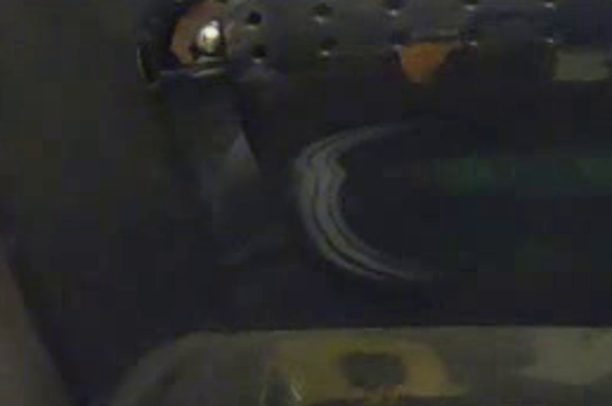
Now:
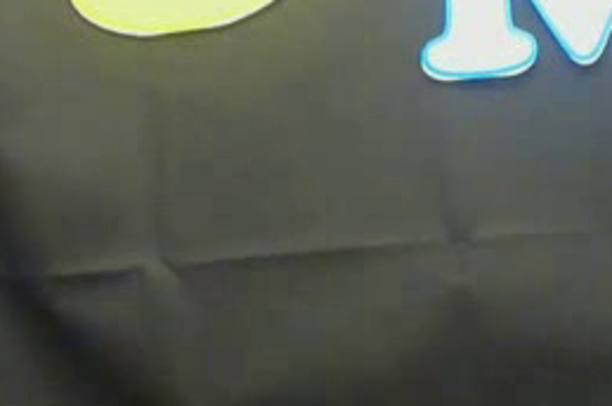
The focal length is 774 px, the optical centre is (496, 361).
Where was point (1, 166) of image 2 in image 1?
out of view
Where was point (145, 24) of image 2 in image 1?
out of view
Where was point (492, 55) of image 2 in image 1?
out of view
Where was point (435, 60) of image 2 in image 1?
out of view
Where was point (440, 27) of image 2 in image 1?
out of view
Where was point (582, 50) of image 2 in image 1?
out of view
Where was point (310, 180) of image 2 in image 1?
out of view
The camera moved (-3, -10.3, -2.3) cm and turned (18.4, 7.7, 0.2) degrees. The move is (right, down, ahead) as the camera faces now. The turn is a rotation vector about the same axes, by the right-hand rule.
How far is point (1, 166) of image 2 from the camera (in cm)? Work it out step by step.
Match in image 1: out of view, so can't triangulate
Depth by eye: about 69.3 cm
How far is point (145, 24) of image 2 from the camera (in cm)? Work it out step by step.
Match in image 1: out of view, so can't triangulate
Depth by eye: about 68.5 cm
